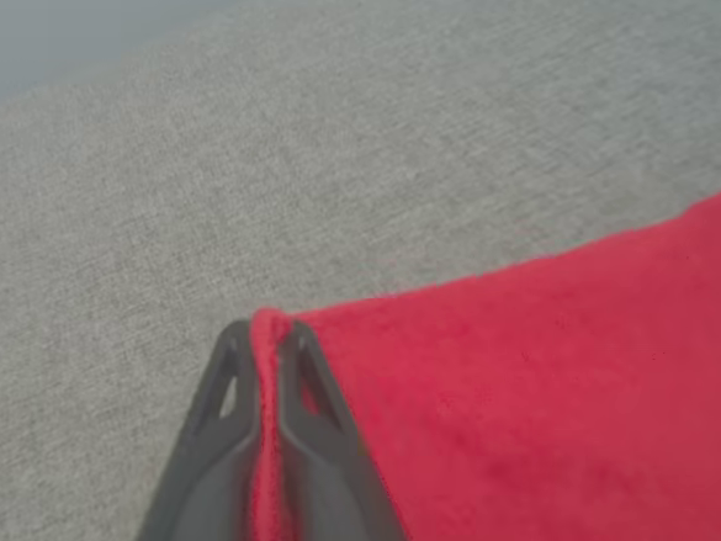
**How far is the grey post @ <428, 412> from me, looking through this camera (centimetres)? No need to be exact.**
No grey post visible.

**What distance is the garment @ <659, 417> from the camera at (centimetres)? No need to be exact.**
11 centimetres.

